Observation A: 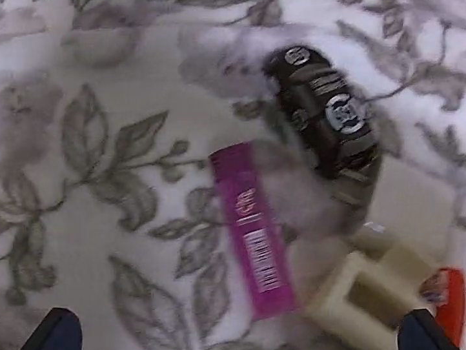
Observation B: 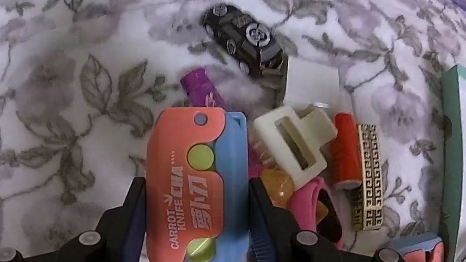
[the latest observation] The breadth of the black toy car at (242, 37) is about 3.5 centimeters.
